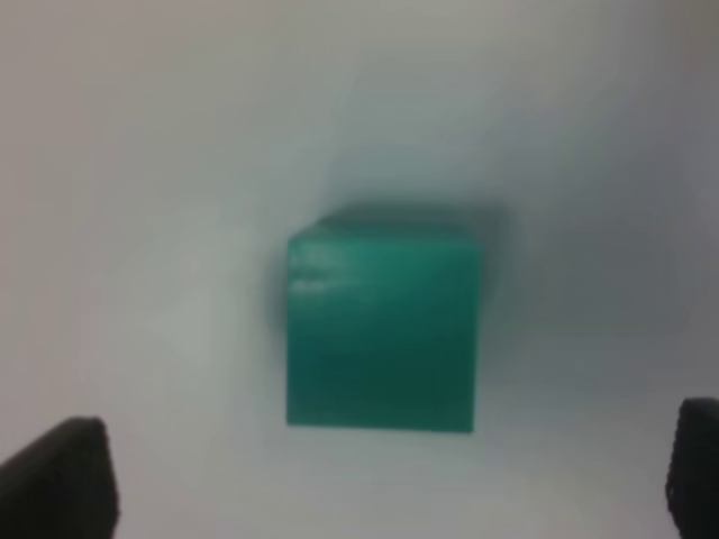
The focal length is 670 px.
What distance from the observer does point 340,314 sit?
0.444ft

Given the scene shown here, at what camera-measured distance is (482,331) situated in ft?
0.524

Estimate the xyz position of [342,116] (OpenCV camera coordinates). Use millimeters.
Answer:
(-3, -36, 154)

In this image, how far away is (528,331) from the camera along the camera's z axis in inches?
6.13

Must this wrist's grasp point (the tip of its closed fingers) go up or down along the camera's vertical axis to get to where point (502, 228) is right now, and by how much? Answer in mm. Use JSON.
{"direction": "up", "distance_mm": 41}

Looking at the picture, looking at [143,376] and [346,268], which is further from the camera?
[143,376]

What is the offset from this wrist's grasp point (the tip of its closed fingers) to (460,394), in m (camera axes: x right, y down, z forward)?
(0.016, -0.007, 0.014)

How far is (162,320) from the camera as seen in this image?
0.537 ft

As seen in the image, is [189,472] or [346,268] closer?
[346,268]

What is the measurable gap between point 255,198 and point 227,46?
1.36 inches

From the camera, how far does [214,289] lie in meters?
0.162

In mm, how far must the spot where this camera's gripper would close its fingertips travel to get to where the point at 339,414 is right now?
19

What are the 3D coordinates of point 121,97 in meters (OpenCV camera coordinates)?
(-0.055, -0.041, 0.158)

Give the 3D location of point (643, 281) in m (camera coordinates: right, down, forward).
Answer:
(0.064, 0.002, 0.152)

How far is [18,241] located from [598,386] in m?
0.141

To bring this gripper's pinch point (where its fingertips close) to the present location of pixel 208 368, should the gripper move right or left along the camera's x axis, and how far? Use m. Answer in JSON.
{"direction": "left", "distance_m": 0.041}

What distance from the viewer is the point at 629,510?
15.8 cm

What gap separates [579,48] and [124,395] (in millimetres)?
133

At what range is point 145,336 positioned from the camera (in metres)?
0.164

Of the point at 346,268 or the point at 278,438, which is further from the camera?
the point at 278,438

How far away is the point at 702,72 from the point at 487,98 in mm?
46

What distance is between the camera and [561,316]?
0.512 feet

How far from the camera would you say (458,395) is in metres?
0.134

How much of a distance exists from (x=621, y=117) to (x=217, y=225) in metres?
0.094

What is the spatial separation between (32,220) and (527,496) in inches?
5.30
